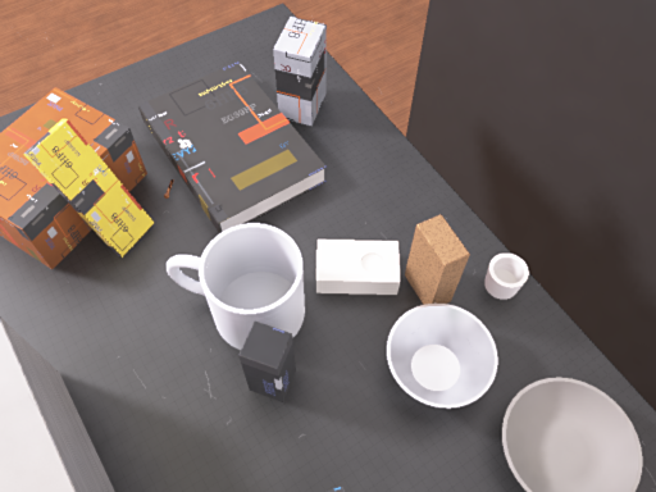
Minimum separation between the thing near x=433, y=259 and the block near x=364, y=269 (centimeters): 0.8 centimetres
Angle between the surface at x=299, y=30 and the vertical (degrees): 90 deg
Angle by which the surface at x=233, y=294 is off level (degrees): 0 deg
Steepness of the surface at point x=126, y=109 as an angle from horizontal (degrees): 0 deg
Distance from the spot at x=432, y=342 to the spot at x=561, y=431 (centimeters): 12.3 centimetres
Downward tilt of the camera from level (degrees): 59 deg
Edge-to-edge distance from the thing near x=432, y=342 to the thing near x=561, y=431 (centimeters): 2.1 centimetres
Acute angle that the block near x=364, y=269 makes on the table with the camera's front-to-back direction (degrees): 90 deg
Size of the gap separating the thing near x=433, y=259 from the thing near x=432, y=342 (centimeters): 0.7 centimetres
